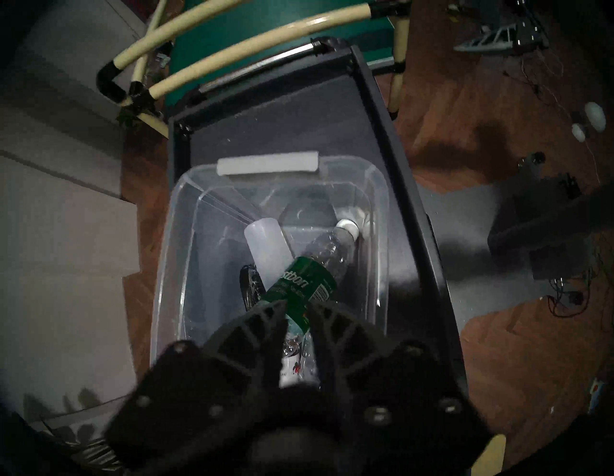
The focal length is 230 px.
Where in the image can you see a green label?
(300, 282)

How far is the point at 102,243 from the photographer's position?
4.431 feet

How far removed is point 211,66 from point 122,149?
7.152 feet

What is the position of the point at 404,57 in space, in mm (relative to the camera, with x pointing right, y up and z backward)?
(210, 373, -426)

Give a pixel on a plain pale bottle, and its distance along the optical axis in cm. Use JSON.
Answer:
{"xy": [267, 247], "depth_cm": 32.1}

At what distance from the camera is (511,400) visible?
0.82 metres

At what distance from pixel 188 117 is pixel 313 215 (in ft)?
1.02

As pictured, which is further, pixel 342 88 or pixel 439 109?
pixel 439 109

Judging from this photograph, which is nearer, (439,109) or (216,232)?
(216,232)

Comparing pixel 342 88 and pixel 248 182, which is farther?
pixel 342 88

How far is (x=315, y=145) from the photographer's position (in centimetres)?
37.6

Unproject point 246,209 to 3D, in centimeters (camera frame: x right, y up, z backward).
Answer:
(-7.6, 3.7, -30.9)

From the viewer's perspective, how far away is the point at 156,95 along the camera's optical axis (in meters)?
0.42

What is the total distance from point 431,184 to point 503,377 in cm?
97.5

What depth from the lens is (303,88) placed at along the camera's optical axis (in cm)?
40.0

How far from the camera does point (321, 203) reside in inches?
10.47

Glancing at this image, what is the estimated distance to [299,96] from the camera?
40.1 cm

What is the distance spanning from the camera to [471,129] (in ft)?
3.52

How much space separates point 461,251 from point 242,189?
1009 millimetres
